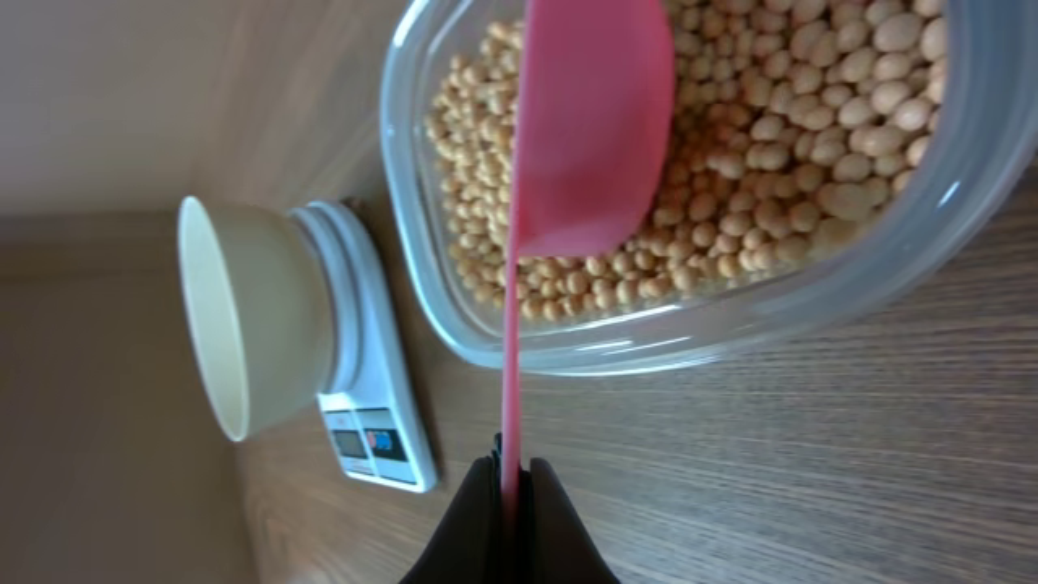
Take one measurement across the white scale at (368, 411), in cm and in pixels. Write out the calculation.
Physical span ≈ 20.9 cm
Edges: (316, 204), (389, 485)
Span in the image = sqrt((389 - 316)^2 + (485 - 204)^2) = 290 px
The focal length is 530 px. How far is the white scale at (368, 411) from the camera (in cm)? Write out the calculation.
Distance = focal length * physical span / span in the image = 530 * 20.9 / 290 = 38.2 cm
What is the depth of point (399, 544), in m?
0.423
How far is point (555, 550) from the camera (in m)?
0.062
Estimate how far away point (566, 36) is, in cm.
10.4
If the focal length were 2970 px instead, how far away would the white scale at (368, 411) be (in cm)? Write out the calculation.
Distance = focal length * physical span / span in the image = 2970 * 20.9 / 290 = 214.0 cm
